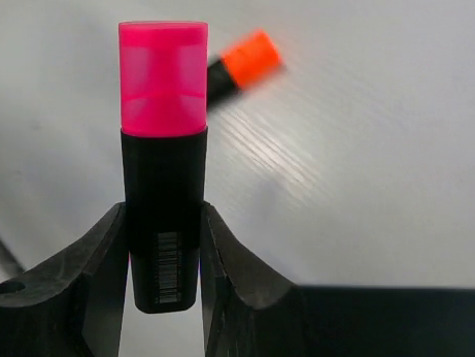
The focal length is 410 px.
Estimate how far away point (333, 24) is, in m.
0.261
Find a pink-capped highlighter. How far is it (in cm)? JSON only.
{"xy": [163, 54], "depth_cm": 11.7}
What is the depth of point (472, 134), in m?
0.224
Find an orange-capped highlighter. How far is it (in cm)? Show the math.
Position in the image: (255, 57)
Edge pixels: (224, 51), (248, 87)
Size in pixels = sqrt((248 - 224)^2 + (87 - 51)^2) = 43 px
True size ≈ 2.9 cm
Depth = focal length * true size / size in pixels = 410 * 2.9 / 43 = 27.7 cm
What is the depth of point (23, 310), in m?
0.047
